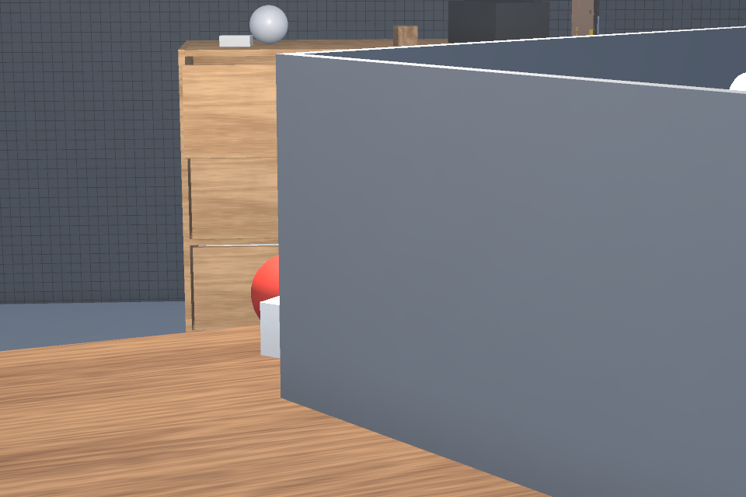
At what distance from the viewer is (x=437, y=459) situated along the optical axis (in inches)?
33.58

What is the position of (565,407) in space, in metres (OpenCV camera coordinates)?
(0.099, 0.082, 0.779)

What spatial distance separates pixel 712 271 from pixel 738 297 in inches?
0.69

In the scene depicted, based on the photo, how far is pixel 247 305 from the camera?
8.391 ft

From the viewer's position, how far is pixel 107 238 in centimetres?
415.5

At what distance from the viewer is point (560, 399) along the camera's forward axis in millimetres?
781

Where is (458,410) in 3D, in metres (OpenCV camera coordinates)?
(0.048, 0.090, 0.842)

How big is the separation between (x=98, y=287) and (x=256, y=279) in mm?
3138

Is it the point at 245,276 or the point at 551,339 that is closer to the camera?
the point at 551,339

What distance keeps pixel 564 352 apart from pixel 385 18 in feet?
11.092

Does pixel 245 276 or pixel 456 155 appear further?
pixel 245 276

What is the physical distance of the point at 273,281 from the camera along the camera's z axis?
1.103 meters

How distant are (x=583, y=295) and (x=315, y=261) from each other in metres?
0.218

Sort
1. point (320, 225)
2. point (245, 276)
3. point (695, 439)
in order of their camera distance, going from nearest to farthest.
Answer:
point (695, 439) < point (320, 225) < point (245, 276)

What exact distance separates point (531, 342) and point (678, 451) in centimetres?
10.4

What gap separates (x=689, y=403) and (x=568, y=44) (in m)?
0.426

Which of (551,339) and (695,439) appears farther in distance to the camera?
(551,339)

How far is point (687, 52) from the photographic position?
1.172 metres

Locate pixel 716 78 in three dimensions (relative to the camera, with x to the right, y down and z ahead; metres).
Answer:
(0.273, -0.136, 1.200)

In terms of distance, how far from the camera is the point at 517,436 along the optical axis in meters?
0.809

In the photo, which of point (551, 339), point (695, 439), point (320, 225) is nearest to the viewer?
point (695, 439)

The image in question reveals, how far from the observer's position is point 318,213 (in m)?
0.915

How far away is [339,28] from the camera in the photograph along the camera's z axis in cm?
408.4
